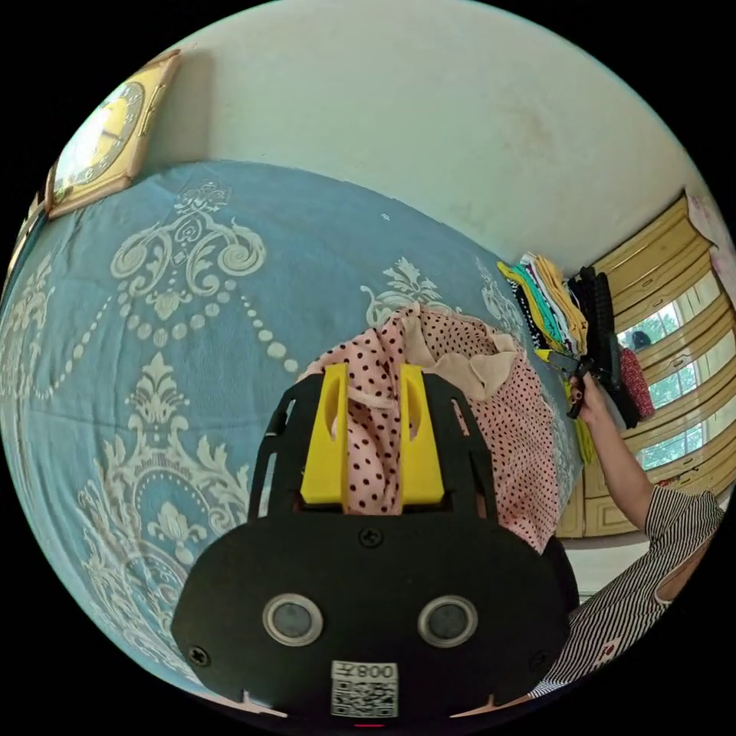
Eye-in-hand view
### Camera distance of point column 270, row 366?
A. 239 mm
B. 134 mm
A. 239 mm

### What distance is point column 182, row 423 from the camera at?
A. 79 mm
B. 172 mm
B. 172 mm

### how about point column 321, row 317, is it farther than 500 mm from the camera
A. Yes
B. No
B. No

### Checking: how far is point column 291, row 357 from point column 441, row 287?
A. 577 mm
B. 389 mm
C. 262 mm
D. 858 mm
B. 389 mm

### How do point column 202, row 518 and point column 234, row 314 compare, which is closer to the camera?
A. point column 234, row 314
B. point column 202, row 518
B. point column 202, row 518

### I'm checking: point column 291, row 357 further than 500 mm from the camera?
A. No
B. Yes
A. No

### Point column 441, row 287 is how far from the camera?
A. 1015 mm
B. 469 mm
B. 469 mm

### Estimate, in the real 3D scene, the distance from point column 234, row 314 to point column 182, row 423.
A. 245 mm
B. 144 mm
B. 144 mm

